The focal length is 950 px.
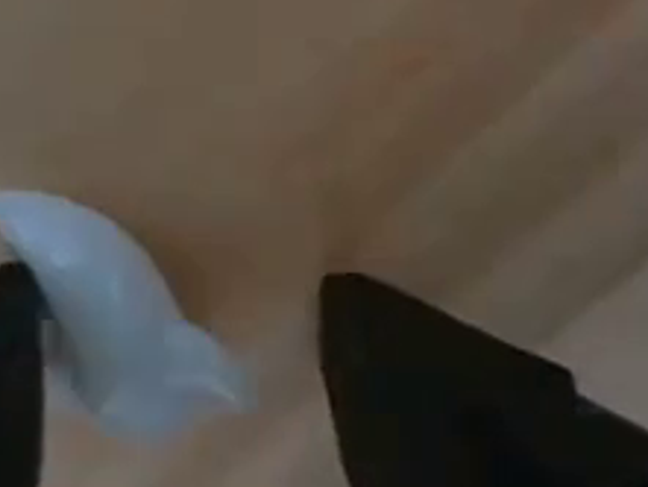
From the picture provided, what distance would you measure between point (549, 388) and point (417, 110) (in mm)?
30

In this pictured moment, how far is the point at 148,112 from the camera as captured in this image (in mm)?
93

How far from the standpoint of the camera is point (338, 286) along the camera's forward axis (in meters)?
0.106

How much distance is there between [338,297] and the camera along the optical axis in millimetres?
105

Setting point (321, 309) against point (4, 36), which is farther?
point (321, 309)

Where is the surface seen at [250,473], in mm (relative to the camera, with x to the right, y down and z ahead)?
(-9, 27, 117)

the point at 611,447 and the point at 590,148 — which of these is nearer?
the point at 611,447

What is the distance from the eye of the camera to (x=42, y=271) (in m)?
0.097

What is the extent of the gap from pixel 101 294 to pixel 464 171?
0.129ft

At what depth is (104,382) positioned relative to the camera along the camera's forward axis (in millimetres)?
104

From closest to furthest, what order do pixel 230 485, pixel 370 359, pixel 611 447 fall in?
pixel 611 447 → pixel 370 359 → pixel 230 485

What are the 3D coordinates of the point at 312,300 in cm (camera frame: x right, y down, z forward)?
(-0.2, 0.6, 10.6)

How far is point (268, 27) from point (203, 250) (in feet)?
0.082

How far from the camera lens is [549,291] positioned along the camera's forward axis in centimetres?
10.9

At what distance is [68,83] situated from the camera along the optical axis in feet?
0.298

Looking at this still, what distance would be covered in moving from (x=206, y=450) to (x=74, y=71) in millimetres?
49

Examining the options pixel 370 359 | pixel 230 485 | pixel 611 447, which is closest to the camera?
pixel 611 447

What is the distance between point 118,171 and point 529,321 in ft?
0.156

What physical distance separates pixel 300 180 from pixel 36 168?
27mm

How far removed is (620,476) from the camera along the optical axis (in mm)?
69

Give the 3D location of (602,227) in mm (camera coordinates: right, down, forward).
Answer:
(28, -2, 106)

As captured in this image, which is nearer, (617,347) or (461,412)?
(461,412)

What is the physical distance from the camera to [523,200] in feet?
0.339
